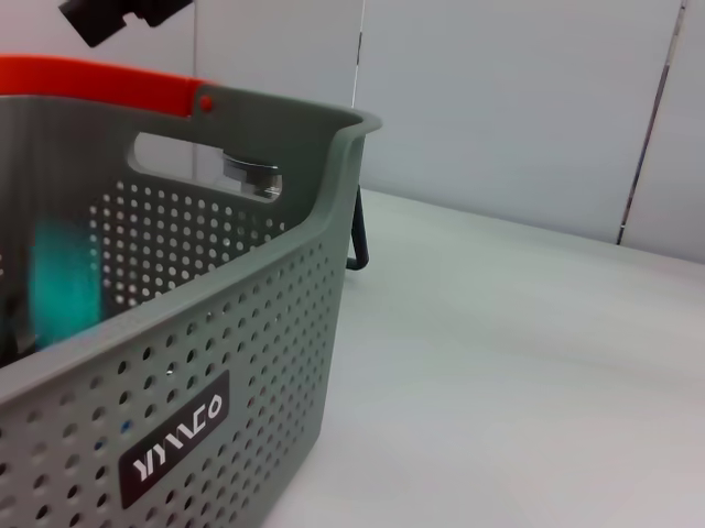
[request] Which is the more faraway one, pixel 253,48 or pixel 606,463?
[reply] Pixel 253,48
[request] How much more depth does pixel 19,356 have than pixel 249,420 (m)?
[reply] About 0.062 m
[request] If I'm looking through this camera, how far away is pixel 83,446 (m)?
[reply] About 0.188 m
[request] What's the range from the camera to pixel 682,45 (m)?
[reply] About 0.758 m
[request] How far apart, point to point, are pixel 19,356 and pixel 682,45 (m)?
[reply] About 0.744 m
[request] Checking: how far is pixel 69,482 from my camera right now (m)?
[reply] About 0.187 m
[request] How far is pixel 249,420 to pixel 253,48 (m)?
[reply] About 0.770 m
